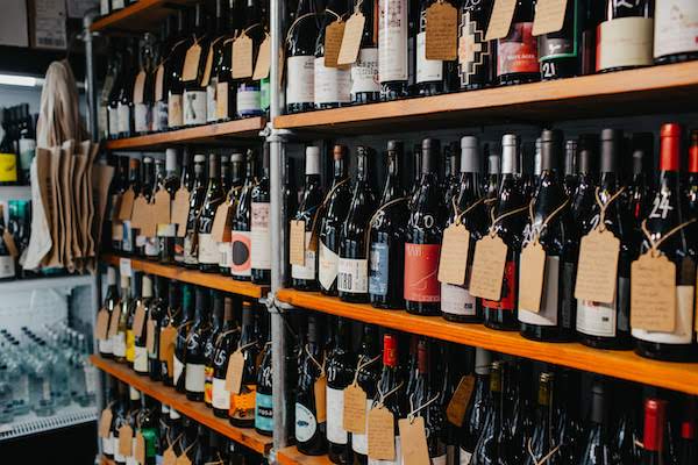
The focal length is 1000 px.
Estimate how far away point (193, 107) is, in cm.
221.6
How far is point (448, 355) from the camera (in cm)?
176.1
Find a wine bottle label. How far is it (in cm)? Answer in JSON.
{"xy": [546, 298], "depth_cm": 140.2}
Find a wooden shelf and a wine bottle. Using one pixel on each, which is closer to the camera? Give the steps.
Wooden shelf: pixel (185, 406), depth ≈ 218.7 cm
Wine bottle: pixel (619, 224), depth ≈ 142.3 cm
Depths: 142.3 < 218.7
Closer to the camera: wine bottle
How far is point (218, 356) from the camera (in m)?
2.185
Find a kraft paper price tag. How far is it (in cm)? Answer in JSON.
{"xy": [653, 293], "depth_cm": 126.3}
